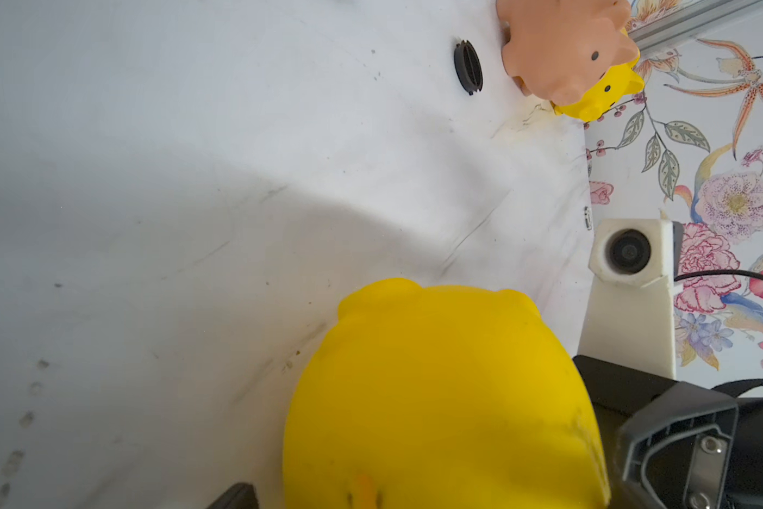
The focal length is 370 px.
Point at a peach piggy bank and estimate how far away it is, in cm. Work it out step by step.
Location: (564, 17)
Edges: (504, 47), (623, 32)
Span in the image = √((623 − 504)² + (47 − 32)²) = 120 px
Physical span ≈ 10.5 cm
Distance = focal length × physical span ÷ span in the image = 370 × 10.5 ÷ 120 = 32.4 cm
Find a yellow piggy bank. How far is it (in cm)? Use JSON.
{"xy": [448, 488], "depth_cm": 8.2}
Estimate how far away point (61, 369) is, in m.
0.086
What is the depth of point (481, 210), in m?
0.286
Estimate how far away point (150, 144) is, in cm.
10.5
